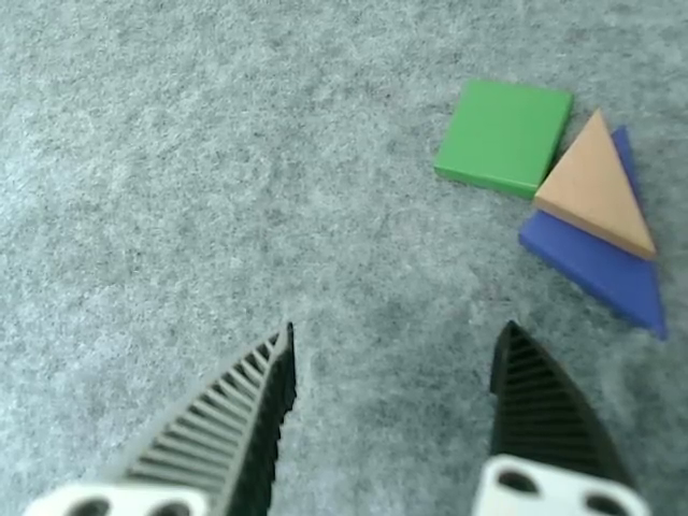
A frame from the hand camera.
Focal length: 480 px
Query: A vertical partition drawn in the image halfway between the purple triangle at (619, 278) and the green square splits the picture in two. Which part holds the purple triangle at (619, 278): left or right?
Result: right
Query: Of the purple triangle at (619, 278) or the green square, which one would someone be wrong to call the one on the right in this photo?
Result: the green square
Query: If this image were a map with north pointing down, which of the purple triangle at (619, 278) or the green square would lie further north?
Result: the purple triangle
